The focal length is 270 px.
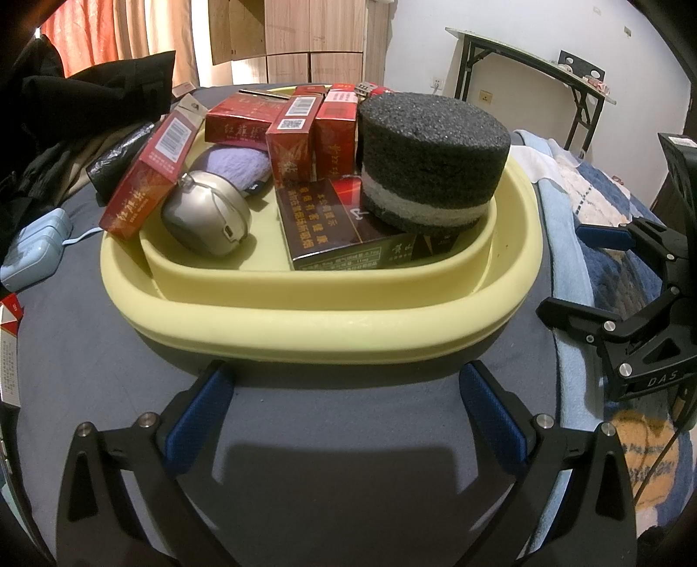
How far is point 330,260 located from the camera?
118mm

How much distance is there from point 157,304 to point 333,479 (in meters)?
0.098

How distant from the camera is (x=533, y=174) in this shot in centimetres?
22.8

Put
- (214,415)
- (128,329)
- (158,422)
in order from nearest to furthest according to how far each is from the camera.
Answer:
(158,422), (214,415), (128,329)

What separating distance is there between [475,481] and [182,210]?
7.36 inches

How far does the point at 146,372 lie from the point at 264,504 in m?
0.088

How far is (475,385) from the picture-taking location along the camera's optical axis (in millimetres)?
99

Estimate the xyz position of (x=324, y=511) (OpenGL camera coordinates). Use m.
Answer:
(-0.007, -0.089, -0.083)

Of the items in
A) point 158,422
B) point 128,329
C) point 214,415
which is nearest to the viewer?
point 158,422

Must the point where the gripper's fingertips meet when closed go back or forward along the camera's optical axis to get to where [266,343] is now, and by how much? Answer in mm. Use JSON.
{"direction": "back", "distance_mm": 50}

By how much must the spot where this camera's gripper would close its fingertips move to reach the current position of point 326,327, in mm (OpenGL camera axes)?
(-5, 24, 50)

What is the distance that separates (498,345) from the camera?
0.129 m

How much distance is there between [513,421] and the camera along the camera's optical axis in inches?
2.77

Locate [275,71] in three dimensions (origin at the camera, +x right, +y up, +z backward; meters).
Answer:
(-0.442, 1.473, -1.300)

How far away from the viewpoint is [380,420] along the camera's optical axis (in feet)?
0.348

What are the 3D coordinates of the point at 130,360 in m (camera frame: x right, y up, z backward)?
(-0.117, -0.038, -0.112)

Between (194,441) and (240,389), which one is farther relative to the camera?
(240,389)

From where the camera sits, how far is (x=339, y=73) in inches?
49.42

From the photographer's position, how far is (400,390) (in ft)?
0.373

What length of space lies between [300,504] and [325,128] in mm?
183

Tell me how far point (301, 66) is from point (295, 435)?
1906mm

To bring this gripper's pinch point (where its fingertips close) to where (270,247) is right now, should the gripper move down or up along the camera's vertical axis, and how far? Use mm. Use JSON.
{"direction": "up", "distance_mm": 60}

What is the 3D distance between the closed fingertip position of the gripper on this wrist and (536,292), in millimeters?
141

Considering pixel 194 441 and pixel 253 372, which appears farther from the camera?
pixel 253 372

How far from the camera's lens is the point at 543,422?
65 mm

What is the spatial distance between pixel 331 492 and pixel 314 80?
75.17 inches

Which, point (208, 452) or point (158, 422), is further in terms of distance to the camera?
point (208, 452)
